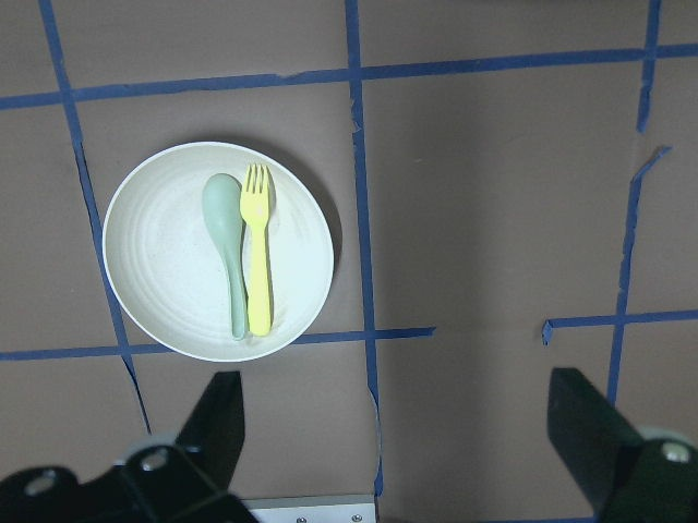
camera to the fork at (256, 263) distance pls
around 451 millimeters
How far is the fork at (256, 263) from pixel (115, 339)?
around 168 millimeters
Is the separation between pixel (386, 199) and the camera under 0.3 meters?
no
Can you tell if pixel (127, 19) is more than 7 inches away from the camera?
yes
